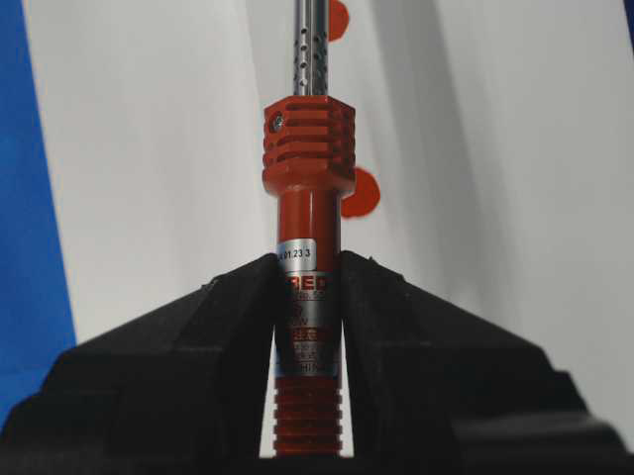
the surface at (179, 188) depth estimate (centimetres) = 24
the surface at (30, 153)/the surface at (92, 403) farther from lens = surface at (30, 153)
lens-to-surface at (354, 234) distance (centimetres) = 22
